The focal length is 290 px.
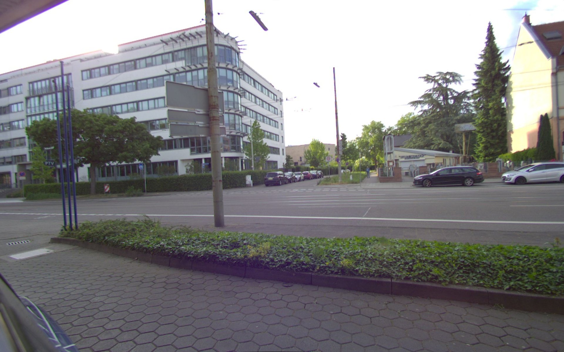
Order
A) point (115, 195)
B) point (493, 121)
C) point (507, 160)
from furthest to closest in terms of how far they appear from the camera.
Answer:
1. point (493, 121)
2. point (507, 160)
3. point (115, 195)

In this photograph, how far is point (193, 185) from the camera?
32.4 metres

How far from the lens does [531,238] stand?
618 cm

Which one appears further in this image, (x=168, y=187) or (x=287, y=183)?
(x=287, y=183)

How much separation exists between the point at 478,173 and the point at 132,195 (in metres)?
31.5

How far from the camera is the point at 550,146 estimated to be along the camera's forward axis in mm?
26165

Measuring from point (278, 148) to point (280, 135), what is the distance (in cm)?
369

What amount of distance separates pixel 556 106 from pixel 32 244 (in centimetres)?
3741

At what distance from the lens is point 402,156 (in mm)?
42844

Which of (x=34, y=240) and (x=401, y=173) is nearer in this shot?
(x=34, y=240)

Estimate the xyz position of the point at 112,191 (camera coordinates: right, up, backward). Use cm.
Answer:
(-2047, -197, -3638)

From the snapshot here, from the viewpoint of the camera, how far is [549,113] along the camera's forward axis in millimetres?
26939

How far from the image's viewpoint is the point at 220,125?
9.54 metres

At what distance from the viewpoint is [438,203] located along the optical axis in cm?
1270

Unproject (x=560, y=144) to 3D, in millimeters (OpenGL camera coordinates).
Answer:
(25320, 2647, -26240)

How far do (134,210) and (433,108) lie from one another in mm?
74618

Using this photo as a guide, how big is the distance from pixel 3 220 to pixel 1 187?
53210mm

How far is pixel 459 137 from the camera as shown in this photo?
65.6 m

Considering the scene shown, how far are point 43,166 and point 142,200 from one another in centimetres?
2929

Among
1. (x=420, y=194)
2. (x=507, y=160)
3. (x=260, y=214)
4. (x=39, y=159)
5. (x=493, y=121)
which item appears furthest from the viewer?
(x=39, y=159)

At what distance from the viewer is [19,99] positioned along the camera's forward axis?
53.1 m

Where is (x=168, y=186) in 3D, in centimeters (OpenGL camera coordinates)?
(-1248, -131, -3348)

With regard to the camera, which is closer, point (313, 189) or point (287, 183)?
point (313, 189)
